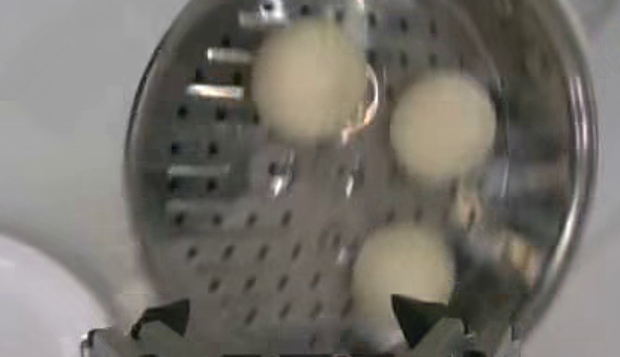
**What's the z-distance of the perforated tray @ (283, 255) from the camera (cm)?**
35.0 centimetres

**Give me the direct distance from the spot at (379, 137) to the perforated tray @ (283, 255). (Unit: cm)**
10.8 centimetres

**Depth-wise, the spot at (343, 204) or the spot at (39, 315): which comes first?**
the spot at (343, 204)

